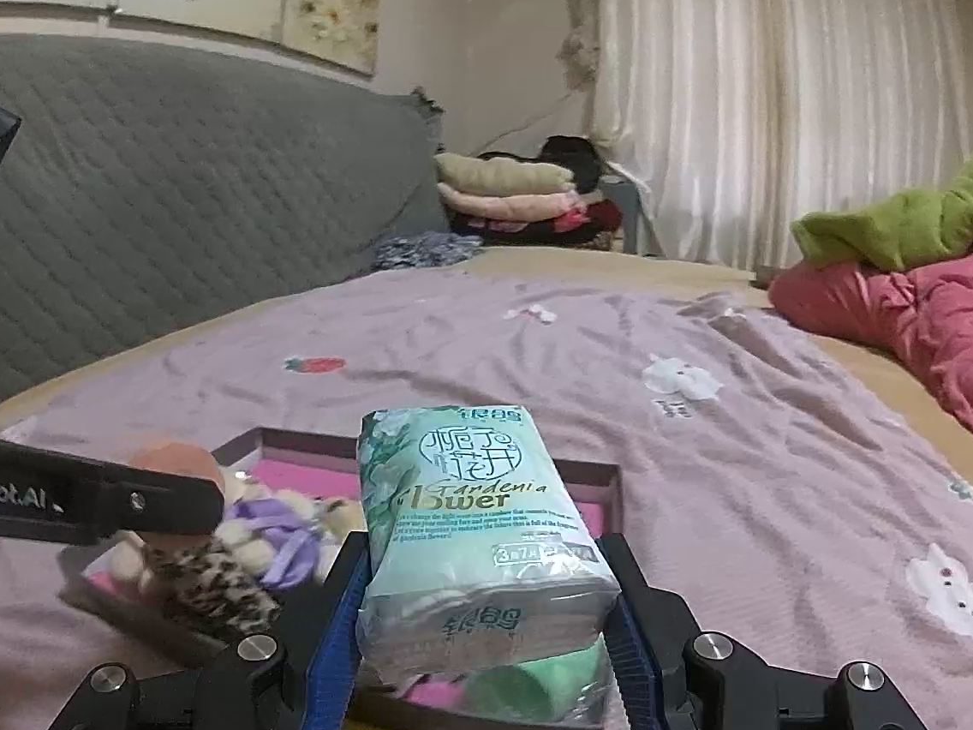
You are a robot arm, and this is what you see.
camera-to-mint-green tissue pack distance ... 9.9 centimetres
the mint-green tissue pack_width ... 4.5 centimetres
